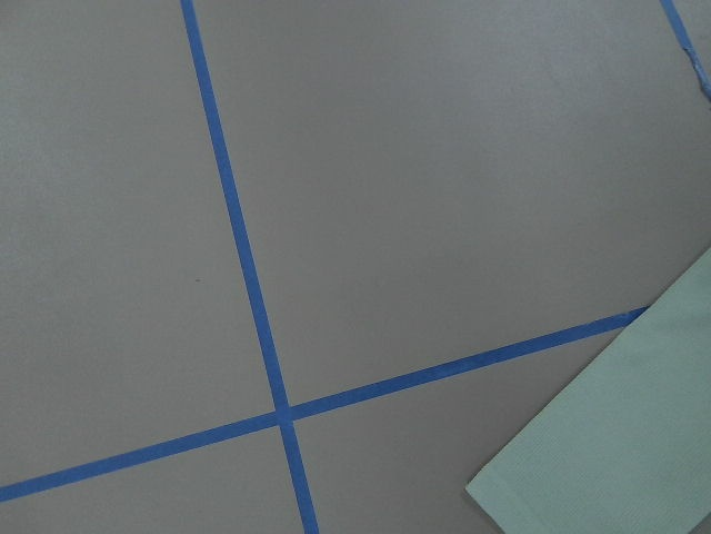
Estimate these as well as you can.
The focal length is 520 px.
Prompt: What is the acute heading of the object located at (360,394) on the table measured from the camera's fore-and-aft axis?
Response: ~70°.

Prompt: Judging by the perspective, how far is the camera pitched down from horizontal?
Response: ~79°.

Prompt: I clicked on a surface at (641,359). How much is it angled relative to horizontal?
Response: ~0°.

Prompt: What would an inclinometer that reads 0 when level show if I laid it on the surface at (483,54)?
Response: ~0°.

